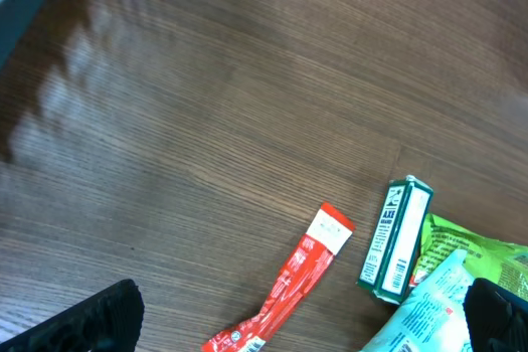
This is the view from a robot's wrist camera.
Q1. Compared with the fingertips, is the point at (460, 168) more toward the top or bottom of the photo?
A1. top

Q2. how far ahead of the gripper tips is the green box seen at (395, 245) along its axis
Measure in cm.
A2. approx. 13.4 cm

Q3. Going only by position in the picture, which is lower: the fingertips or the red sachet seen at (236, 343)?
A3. the red sachet seen at (236, 343)

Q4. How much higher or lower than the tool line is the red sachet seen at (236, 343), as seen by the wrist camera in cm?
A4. 13.7 cm down

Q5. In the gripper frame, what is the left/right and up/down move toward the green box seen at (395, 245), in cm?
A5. 7.0 cm to the right, 8.3 cm down

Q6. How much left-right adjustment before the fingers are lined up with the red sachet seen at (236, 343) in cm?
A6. 4.9 cm to the left

